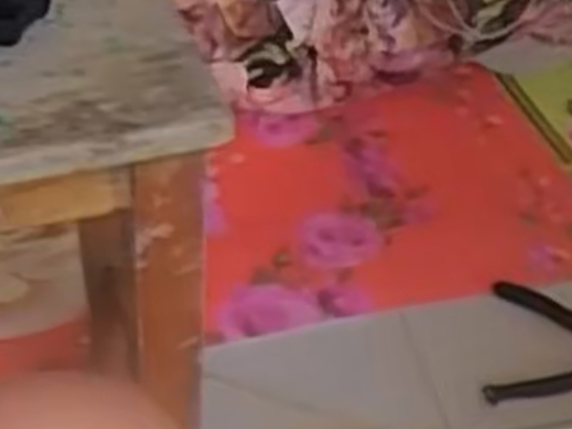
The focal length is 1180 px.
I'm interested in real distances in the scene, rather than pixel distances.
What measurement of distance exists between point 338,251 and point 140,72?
56.6cm

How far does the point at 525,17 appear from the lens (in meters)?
1.25

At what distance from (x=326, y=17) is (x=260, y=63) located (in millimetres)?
89

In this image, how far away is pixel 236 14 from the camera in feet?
4.16

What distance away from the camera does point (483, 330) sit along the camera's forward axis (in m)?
1.12

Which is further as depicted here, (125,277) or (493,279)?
(493,279)

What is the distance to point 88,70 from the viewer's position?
63.7 cm

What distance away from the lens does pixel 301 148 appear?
4.379 ft

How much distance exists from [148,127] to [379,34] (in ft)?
2.33

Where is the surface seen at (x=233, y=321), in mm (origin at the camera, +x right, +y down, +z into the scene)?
(-50, 103, 1138)

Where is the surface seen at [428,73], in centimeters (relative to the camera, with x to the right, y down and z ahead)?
(16.2, -16.0, 133.2)

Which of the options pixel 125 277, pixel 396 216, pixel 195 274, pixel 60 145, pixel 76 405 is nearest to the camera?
pixel 76 405

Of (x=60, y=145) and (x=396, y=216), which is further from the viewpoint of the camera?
(x=396, y=216)

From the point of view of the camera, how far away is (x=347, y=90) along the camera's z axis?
4.406 ft

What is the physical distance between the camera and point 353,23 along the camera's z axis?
1.29 metres

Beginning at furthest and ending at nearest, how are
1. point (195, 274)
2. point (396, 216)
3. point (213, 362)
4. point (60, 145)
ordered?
point (396, 216), point (213, 362), point (195, 274), point (60, 145)

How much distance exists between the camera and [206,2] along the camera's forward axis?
1.28 metres

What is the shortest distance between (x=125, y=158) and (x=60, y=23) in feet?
0.43

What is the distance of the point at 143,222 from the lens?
651mm

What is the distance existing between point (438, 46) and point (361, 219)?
0.22 m

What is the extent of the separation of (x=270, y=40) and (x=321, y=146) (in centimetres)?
14.0

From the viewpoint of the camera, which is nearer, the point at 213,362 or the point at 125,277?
the point at 125,277

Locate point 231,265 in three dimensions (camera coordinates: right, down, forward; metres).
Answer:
(-0.053, 0.050, 1.160)
